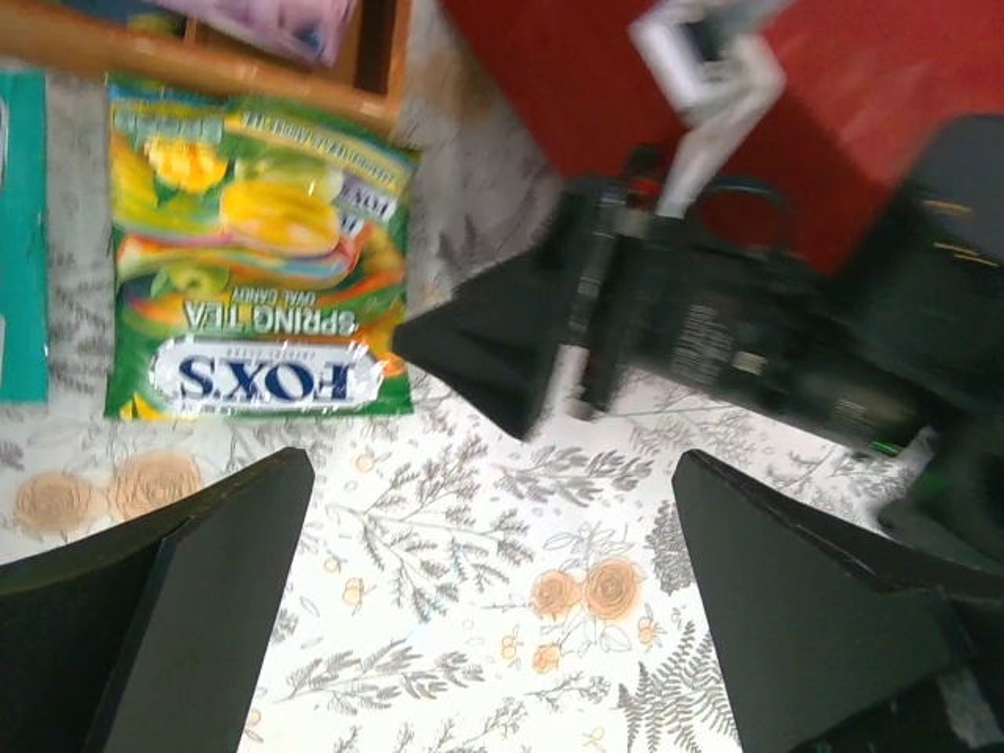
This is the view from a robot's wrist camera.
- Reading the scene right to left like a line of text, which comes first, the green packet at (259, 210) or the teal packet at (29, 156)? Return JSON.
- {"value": "the green packet"}
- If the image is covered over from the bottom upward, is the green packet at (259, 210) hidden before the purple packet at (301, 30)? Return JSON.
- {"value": "yes"}
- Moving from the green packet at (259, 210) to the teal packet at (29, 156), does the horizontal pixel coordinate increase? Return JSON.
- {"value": "no"}
